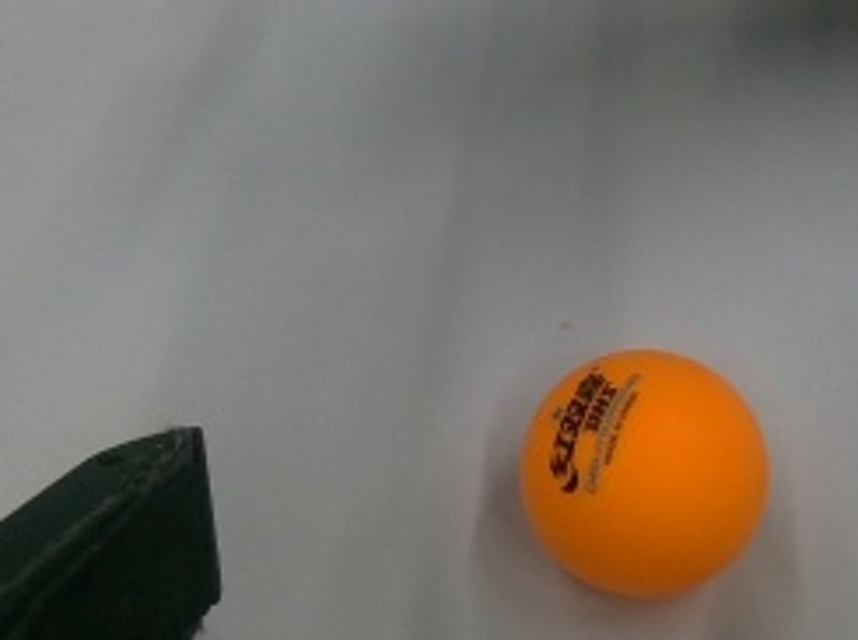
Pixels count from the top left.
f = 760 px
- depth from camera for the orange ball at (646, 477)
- 11.1cm
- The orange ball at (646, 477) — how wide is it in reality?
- 3.8cm
